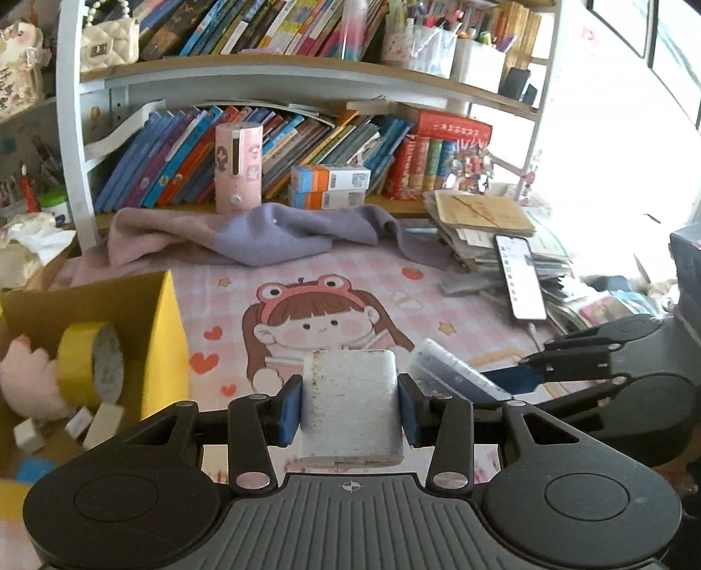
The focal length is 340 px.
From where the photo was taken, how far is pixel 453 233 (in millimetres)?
563

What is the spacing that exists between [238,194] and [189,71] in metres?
0.269

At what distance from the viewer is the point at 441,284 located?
52.5 centimetres

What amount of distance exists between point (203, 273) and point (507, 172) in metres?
0.727

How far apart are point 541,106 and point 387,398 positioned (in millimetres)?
766

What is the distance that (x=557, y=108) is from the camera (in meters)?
0.924

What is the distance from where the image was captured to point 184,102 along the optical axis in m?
0.609

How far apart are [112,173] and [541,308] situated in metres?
0.802

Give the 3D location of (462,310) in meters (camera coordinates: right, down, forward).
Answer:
(0.170, 0.038, 0.491)

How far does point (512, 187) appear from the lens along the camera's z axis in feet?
2.395

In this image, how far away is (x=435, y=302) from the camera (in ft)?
1.641

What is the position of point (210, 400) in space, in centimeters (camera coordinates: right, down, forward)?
(-14.4, 11.6, 30.7)

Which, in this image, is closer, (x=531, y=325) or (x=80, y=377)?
(x=80, y=377)

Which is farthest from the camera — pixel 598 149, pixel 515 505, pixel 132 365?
pixel 598 149

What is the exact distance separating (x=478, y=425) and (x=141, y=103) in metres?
0.857

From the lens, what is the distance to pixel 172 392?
240mm

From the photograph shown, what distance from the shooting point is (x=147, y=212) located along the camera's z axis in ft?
1.517

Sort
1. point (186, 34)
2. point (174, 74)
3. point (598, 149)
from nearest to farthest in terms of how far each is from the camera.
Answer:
point (186, 34), point (174, 74), point (598, 149)

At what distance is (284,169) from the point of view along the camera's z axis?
0.619 metres

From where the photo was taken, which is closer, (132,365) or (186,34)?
(132,365)

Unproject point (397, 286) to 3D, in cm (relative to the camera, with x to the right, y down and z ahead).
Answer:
(7.3, 0.2, 52.1)

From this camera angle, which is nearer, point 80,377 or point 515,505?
point 515,505

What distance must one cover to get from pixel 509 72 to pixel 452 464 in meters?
0.775
